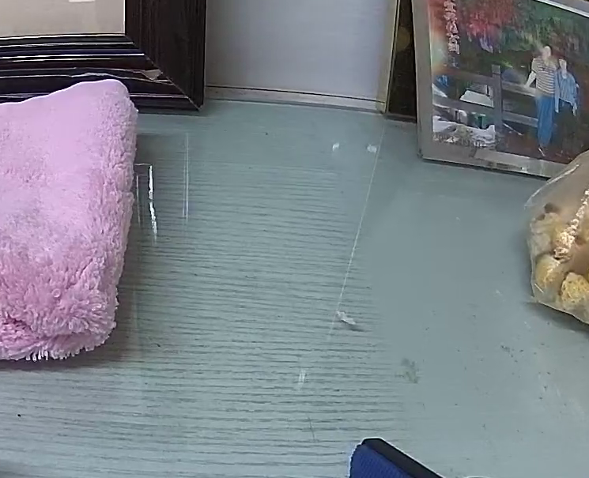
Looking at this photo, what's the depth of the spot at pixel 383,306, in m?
0.227 metres

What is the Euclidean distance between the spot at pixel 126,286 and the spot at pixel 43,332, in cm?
5.7 centimetres

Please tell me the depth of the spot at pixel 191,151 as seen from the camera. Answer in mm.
321 millimetres

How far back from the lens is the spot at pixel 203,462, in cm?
15.5 centimetres

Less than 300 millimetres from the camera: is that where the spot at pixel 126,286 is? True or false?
true

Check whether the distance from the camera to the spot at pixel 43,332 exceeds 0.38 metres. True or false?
false

